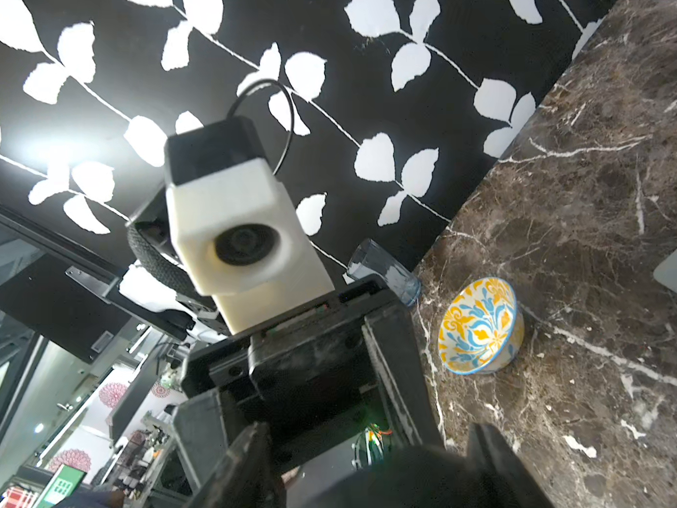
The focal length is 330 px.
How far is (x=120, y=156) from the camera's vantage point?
26.61 inches

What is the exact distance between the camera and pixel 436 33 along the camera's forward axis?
1.999 ft

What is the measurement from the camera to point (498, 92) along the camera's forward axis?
64.0 centimetres

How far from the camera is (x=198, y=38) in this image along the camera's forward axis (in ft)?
2.010

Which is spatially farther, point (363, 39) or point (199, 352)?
point (363, 39)

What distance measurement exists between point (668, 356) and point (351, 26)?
2.102 ft

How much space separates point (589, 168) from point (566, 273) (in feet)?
0.504

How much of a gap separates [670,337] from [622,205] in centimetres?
15.8

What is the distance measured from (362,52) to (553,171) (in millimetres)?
396

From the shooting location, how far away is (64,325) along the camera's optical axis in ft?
2.761

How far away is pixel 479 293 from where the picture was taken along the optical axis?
426 millimetres

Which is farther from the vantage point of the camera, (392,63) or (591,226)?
(392,63)

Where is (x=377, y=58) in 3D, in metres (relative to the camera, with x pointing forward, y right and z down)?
(0.624, 0.077, -0.350)

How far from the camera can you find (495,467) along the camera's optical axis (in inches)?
2.80

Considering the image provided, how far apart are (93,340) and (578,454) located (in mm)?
967

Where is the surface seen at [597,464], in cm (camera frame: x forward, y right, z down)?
(26.2, 21.7, 16.3)

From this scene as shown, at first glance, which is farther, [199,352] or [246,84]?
[246,84]

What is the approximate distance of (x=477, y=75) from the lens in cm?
63.1

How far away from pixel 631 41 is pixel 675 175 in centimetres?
29.6

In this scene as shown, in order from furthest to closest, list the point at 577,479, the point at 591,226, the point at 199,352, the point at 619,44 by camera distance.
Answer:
the point at 619,44 → the point at 591,226 → the point at 577,479 → the point at 199,352

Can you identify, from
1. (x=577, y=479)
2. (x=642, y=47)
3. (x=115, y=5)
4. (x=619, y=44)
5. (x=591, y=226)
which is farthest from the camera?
(x=115, y=5)

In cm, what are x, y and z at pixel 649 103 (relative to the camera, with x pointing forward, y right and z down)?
(38.7, 39.6, -17.9)

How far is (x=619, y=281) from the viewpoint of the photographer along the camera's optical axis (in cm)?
31.5
